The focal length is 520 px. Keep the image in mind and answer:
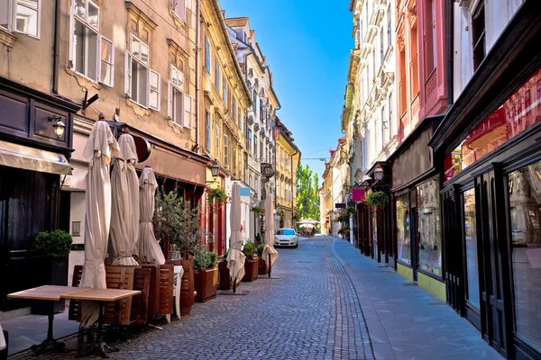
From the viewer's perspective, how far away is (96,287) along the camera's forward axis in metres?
7.42

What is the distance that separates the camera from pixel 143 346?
23.9 feet

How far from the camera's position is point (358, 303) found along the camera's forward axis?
11602 millimetres

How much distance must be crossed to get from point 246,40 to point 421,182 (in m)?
29.7

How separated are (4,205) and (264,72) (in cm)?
3990

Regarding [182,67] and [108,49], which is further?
[182,67]

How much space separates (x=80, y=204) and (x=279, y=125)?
52658mm

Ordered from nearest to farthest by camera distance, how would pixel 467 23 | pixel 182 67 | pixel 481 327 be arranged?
pixel 481 327
pixel 467 23
pixel 182 67

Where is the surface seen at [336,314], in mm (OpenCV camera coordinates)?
(1283, 2609, 10156)

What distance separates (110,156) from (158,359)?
9.84 ft

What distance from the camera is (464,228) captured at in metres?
9.47

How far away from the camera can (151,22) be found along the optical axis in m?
15.8

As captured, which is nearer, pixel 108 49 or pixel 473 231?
pixel 473 231

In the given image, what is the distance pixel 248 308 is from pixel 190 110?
32.5ft

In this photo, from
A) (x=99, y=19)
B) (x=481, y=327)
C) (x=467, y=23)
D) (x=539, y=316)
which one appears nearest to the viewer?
(x=539, y=316)

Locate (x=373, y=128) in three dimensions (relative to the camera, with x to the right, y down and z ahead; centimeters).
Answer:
(536, -269, 2723)

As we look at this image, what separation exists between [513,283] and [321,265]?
1632 cm

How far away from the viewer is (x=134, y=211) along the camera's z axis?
8797 mm

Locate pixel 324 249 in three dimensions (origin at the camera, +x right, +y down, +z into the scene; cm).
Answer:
(379, 493, 3703)

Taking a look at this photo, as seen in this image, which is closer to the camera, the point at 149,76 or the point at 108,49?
the point at 108,49

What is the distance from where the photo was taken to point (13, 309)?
368 inches

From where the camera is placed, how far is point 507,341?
21.5 ft

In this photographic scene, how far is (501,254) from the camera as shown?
6.73 m
